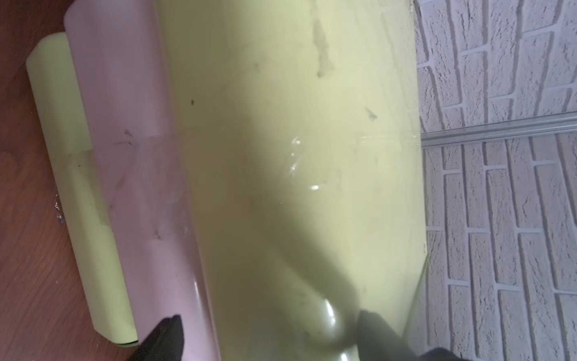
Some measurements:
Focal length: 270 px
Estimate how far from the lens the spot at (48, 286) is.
About 7.8 in from the camera.
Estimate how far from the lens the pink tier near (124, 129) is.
About 4.7 in from the camera.
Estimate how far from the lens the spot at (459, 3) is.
About 17.7 in from the camera.
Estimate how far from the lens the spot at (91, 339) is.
About 8.7 in from the camera.
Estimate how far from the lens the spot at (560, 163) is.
About 25.3 in from the camera.
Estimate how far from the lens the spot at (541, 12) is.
About 17.6 in from the camera.
